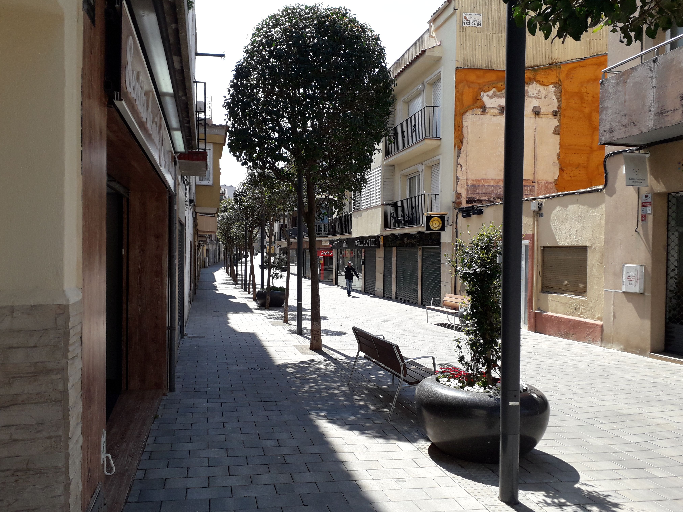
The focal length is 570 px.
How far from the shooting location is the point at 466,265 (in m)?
5.46

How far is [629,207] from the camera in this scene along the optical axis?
11210 mm

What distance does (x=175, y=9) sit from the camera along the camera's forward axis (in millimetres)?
4388

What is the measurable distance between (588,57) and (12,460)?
2013cm

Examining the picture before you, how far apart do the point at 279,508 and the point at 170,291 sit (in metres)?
4.38

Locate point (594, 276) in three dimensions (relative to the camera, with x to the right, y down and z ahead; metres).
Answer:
(5.52, 0.45, 12.41)

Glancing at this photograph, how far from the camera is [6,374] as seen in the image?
2.54 metres

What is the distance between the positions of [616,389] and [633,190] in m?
4.82

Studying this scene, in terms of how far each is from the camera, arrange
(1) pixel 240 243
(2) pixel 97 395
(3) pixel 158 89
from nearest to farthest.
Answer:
1. (2) pixel 97 395
2. (3) pixel 158 89
3. (1) pixel 240 243

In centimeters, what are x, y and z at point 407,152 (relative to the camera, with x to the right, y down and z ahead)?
(258, -405, 2221)

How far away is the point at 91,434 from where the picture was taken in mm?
3191

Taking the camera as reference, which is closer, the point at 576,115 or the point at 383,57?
the point at 383,57

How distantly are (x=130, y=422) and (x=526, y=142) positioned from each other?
16757 mm

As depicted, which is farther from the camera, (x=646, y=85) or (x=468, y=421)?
(x=646, y=85)

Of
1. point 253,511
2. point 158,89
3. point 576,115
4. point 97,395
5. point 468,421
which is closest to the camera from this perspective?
point 97,395

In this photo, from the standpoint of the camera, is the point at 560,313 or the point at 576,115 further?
the point at 576,115

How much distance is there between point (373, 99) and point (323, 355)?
504cm

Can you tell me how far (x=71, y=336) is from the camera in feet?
8.91

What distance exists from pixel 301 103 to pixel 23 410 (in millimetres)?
8591

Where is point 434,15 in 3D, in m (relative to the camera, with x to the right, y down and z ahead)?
(3.39, -8.77, 20.68)

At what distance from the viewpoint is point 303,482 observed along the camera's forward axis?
178 inches

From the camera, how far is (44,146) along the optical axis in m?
2.60

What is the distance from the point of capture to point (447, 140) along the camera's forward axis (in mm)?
19811
